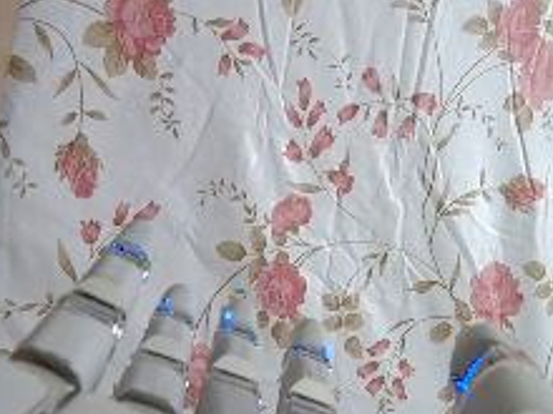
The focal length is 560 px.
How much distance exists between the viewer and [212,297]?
50.1 centimetres

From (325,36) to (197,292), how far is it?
24.3 centimetres

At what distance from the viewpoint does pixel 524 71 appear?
1.921ft

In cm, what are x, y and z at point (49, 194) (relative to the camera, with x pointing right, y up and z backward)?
(-18.9, 0.7, -46.8)

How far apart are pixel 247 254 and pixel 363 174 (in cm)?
13.2

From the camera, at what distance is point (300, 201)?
1.726 ft

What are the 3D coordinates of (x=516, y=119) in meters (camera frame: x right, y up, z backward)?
(0.238, 0.076, -0.583)

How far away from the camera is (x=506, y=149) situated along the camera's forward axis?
0.580 meters

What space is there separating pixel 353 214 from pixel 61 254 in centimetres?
26.6

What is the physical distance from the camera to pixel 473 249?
570 mm

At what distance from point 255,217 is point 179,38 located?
0.502 ft

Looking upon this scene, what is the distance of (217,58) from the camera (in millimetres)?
511

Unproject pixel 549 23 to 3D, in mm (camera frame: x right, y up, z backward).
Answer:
(267, 161, -593)

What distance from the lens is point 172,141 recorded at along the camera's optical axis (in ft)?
1.633

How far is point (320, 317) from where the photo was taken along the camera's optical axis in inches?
20.70

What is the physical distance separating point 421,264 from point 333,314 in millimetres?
101

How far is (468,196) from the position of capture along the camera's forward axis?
0.569 metres

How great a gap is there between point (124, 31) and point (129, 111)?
60mm
